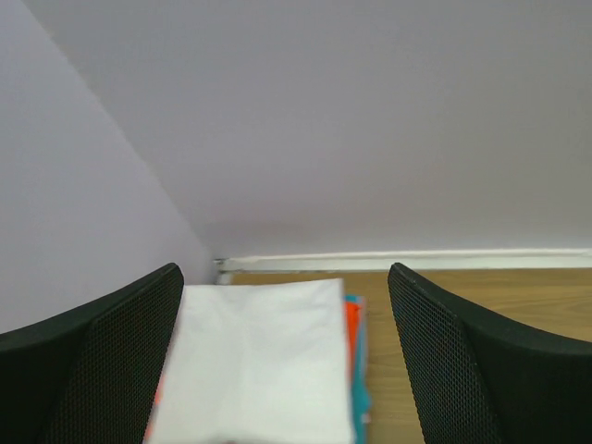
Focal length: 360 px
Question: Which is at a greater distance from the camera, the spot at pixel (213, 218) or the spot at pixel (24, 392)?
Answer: The spot at pixel (213, 218)

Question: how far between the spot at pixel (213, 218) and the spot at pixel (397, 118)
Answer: 33.4 cm

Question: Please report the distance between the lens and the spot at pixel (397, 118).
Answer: 40.0 cm

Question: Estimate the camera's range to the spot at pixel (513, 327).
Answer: 8.1 cm

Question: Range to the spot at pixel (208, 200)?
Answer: 55.6 cm

